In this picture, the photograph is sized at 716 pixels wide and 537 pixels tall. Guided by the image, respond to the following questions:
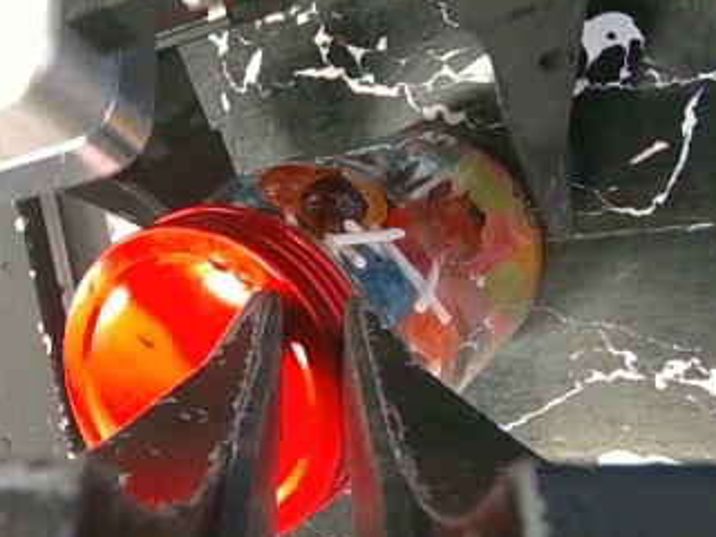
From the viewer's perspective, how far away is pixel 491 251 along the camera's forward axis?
22.4 centimetres

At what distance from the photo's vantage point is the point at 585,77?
25.1cm

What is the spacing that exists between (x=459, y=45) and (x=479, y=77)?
0.011m

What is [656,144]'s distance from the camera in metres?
0.247

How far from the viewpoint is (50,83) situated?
0.448 ft

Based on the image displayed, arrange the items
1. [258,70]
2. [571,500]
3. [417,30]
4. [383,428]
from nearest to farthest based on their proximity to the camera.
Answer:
[571,500] → [383,428] → [417,30] → [258,70]

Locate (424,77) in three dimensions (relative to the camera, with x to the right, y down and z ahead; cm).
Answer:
(2.1, -6.0, 27.1)

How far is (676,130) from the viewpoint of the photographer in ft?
0.802

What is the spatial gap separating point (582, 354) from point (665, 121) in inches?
2.91

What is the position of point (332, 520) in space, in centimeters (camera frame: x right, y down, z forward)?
(-1.0, 9.0, 32.4)

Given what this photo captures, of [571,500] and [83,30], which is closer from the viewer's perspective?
[571,500]

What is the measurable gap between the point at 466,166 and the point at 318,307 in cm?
10.1

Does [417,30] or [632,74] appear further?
[417,30]

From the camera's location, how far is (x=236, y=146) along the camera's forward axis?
0.998 feet

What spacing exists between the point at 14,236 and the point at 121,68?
23.0cm

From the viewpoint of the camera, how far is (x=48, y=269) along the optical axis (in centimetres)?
35.8

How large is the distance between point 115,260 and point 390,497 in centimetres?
11.0

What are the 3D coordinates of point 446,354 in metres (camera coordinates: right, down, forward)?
(0.019, 0.019, 0.196)

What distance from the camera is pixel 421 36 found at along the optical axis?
0.878ft

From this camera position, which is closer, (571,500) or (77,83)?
(571,500)

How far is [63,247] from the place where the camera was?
35.4cm

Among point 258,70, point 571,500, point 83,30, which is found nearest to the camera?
point 571,500

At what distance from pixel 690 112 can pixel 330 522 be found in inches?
7.39
